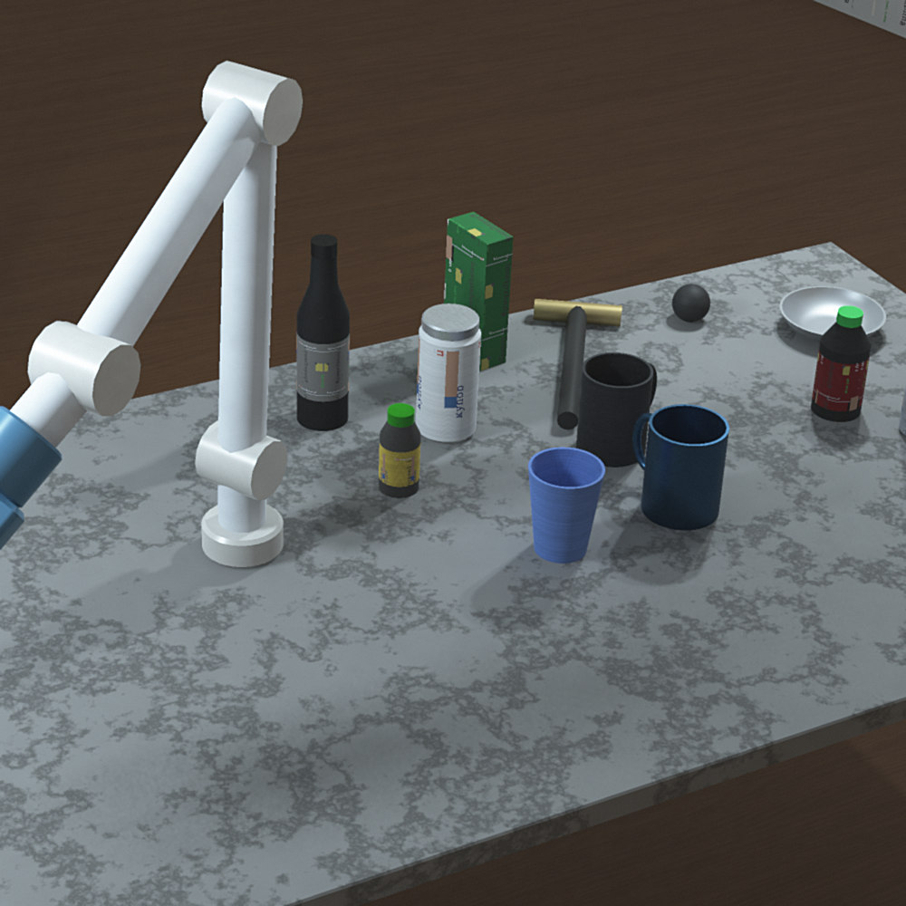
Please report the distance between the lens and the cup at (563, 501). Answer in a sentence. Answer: The estimated depth of the cup at (563, 501) from the camera is 2.32 metres.
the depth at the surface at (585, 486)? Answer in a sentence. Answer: In this image, the depth of the surface at (585, 486) is roughly 2.32 metres.
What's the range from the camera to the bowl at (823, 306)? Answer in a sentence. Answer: The bowl at (823, 306) is at a depth of 2.87 metres.
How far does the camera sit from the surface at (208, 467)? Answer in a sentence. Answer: Relative to the camera, the surface at (208, 467) sits at a depth of 2.31 metres.
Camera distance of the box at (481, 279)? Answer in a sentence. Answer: The box at (481, 279) has a depth from the camera of 2.66 metres.
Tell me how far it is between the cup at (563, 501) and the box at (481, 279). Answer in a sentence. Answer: The segment joining the cup at (563, 501) and the box at (481, 279) has a length of 0.43 metres.
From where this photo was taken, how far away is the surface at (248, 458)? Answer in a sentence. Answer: From where the picture was taken, the surface at (248, 458) is about 2.28 metres away.
